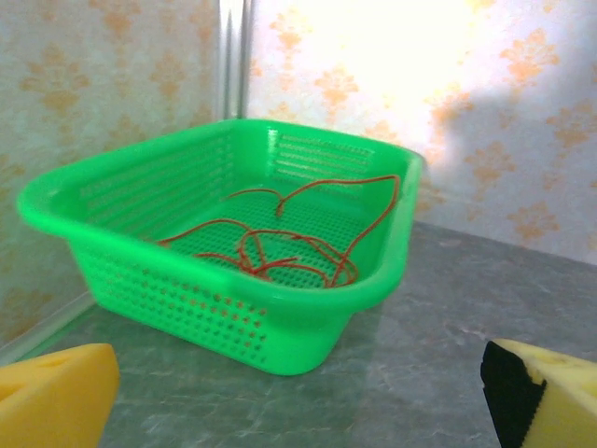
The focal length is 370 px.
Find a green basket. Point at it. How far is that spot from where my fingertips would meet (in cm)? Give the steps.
Where the fingertips would meet: at (298, 360), depth: about 9.4 cm
Green basket: at (215, 303), depth: about 22.0 cm
Forward = object depth - fingertip depth = 22.0 - 9.4 = 12.6 cm
Right of the fingertips: about -4.9 cm
Down from the fingertips: about 1.3 cm
Distance = sqrt(forward^2 + right^2 + down^2) = sqrt(12.6^2 + (-4.9)^2 + 1.3^2) = 13.6 cm
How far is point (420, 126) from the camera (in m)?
0.474
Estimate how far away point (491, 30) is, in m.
0.411
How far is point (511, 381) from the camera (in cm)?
8.1
